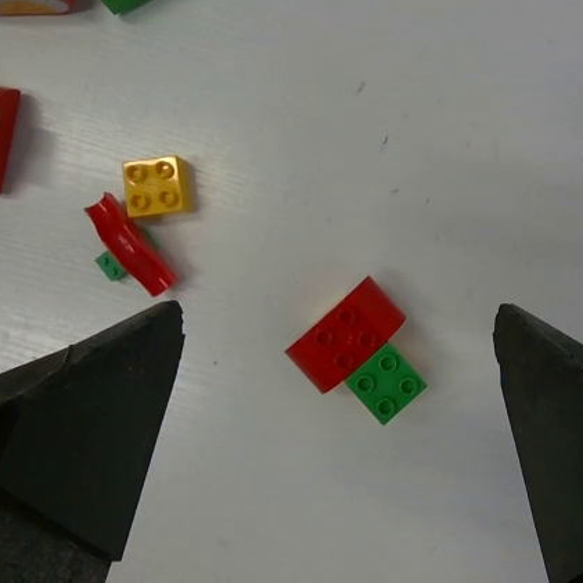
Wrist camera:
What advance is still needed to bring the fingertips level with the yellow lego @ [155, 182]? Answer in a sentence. The forward distance from the fingertips along the gripper's pointing direction to the yellow lego @ [155, 182] is 5.5 inches.
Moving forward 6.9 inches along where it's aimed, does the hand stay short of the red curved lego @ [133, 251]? Nope.
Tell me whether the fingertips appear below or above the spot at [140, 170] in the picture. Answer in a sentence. The fingertips appear below the spot at [140, 170] in the picture.
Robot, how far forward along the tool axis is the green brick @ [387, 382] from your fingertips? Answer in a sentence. The gripper's remaining advance to be level with the green brick @ [387, 382] is 1.8 inches.
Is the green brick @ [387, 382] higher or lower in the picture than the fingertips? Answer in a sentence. In the picture, the green brick @ [387, 382] appears lower than the fingertips.
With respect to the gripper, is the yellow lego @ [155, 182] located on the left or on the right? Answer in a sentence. From the hand's current position, the yellow lego @ [155, 182] is to the left.
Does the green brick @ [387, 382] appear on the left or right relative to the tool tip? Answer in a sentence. To center on the green brick @ [387, 382], the arm must translate right.
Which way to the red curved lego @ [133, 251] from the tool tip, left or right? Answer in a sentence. Measured against the claw, the red curved lego @ [133, 251] lies left.
